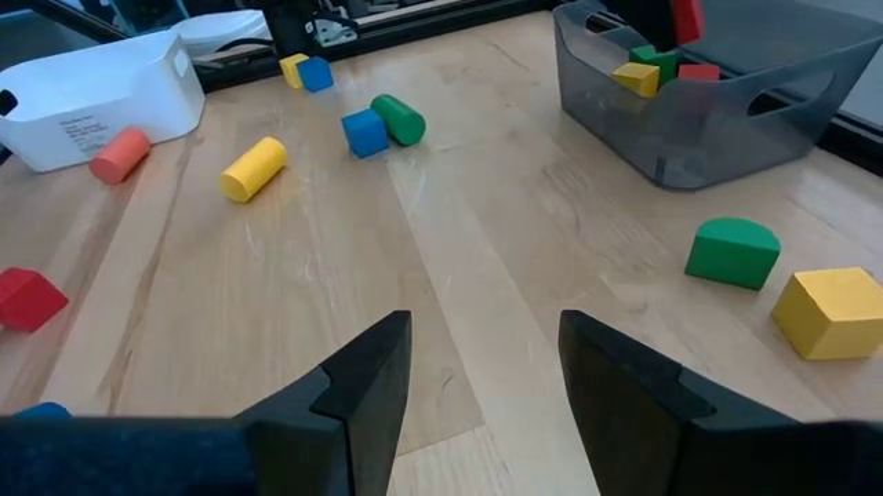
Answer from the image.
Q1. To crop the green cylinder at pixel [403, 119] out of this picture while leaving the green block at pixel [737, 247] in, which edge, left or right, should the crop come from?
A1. Left

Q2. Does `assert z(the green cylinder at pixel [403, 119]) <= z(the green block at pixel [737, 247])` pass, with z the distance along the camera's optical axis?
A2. No

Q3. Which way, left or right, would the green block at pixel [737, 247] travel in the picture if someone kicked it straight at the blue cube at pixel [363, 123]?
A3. Left

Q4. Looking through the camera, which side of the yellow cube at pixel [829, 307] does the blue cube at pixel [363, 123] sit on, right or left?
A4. Left

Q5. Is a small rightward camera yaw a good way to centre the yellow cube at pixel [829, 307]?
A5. Yes

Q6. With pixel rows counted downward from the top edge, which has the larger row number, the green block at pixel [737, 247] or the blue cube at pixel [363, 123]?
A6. The green block

